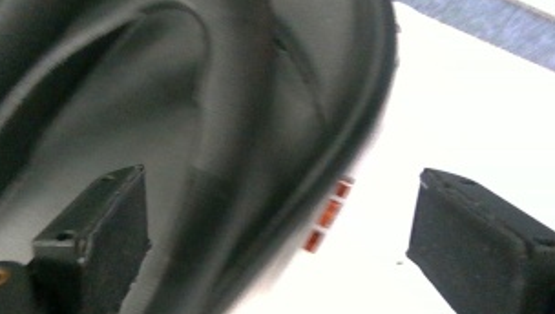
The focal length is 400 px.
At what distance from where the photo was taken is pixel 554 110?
36.3 centimetres

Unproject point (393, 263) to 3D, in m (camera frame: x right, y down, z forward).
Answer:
(0.094, 0.087, 0.329)

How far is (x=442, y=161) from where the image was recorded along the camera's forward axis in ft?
1.151

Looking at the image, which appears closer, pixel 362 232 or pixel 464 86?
pixel 362 232

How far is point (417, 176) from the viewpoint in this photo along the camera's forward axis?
348mm

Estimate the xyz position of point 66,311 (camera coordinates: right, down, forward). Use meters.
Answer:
(-0.034, 0.025, 0.060)

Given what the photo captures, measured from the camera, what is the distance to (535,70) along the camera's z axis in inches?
14.71

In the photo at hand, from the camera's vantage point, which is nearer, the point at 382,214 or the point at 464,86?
the point at 382,214

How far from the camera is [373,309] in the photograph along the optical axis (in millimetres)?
319

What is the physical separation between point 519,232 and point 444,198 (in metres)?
0.019

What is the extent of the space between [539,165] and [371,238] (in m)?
0.153

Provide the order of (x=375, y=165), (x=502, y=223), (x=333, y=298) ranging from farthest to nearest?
(x=375, y=165), (x=333, y=298), (x=502, y=223)

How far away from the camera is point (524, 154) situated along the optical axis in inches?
13.86

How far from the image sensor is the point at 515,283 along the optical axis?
73 mm

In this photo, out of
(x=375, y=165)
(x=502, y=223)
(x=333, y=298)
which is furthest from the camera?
(x=375, y=165)

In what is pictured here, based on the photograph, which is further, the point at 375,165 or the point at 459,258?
the point at 375,165

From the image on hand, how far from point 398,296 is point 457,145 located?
13.8cm

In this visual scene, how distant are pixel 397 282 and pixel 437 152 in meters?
0.115

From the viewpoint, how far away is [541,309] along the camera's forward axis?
7.3 centimetres

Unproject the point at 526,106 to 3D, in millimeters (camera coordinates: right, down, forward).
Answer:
(213, -43, 364)

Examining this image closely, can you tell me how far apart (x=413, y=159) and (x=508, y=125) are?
87mm

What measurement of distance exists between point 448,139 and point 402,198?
65 millimetres

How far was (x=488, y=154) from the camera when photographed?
0.352m
